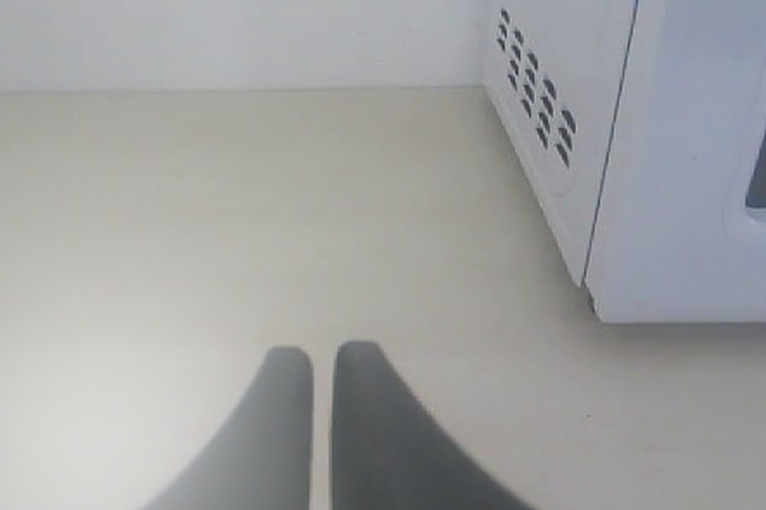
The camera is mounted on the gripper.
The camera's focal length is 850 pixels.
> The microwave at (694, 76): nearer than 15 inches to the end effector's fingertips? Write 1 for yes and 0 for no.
1
